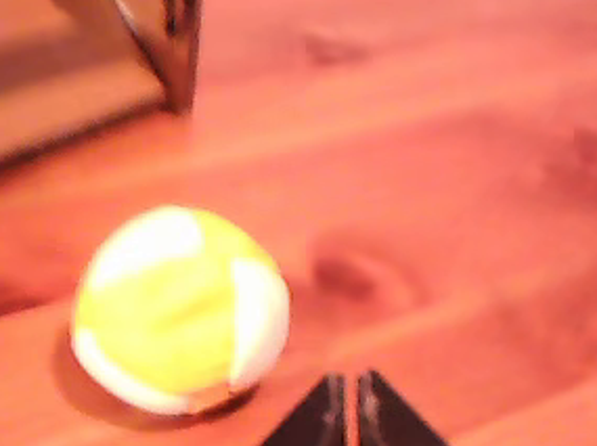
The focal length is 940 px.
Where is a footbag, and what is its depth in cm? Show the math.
Position in the image: (181, 308)
Opposite edges: (90, 260), (272, 368)
Apparent size = √((272 − 90)² + (368 − 260)²) = 212 px
Actual size ≈ 5.9 cm
Depth = focal length × actual size / apparent size = 940 × 5.9 / 212 = 26.2 cm
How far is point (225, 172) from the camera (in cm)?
36.2
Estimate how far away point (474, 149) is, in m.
0.399
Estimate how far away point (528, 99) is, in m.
0.436
